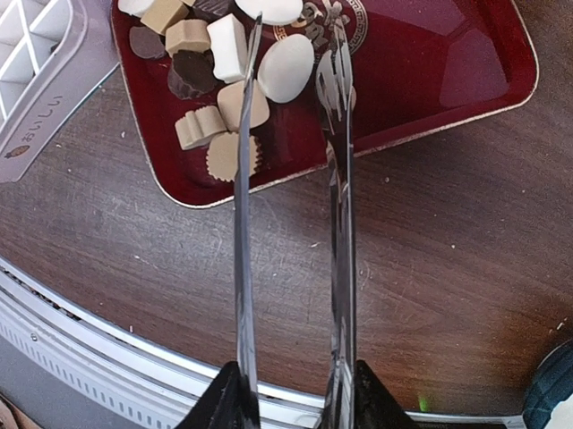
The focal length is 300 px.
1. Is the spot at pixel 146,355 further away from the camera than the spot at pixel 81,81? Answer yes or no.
Yes
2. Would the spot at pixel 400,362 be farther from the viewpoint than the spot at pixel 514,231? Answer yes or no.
Yes
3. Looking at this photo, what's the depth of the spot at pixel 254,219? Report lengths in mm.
182 mm
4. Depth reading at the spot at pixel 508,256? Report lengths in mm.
170 mm
